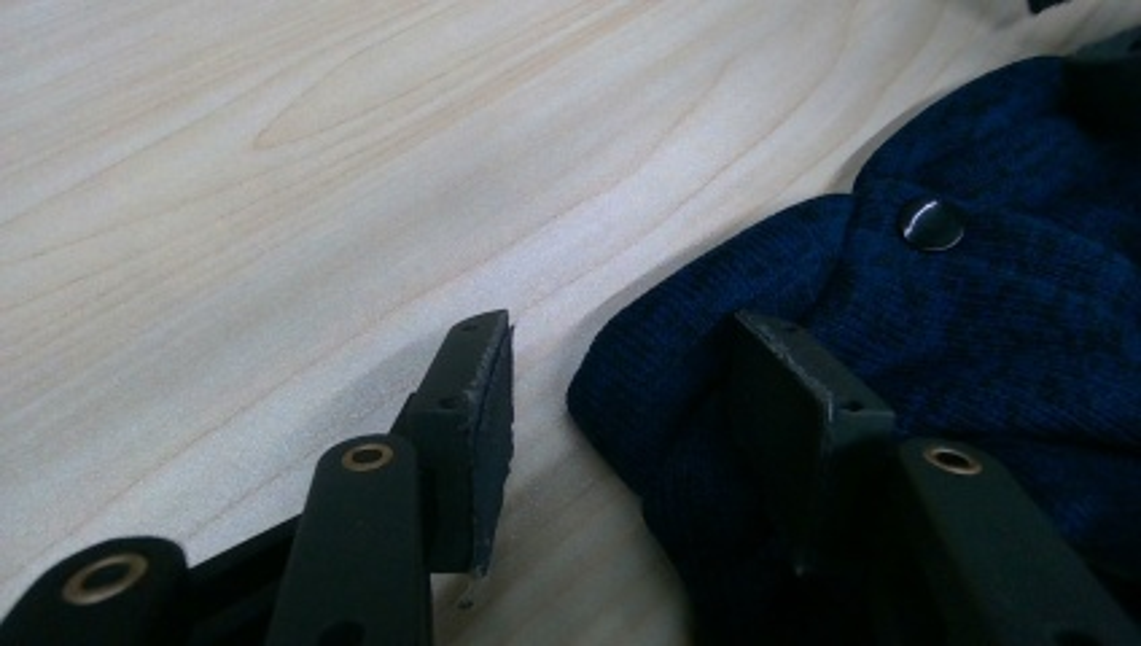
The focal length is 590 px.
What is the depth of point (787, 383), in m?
0.077
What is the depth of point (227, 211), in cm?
12.2
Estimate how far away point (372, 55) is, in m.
0.142
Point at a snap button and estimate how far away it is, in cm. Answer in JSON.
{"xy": [932, 222], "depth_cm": 10.2}
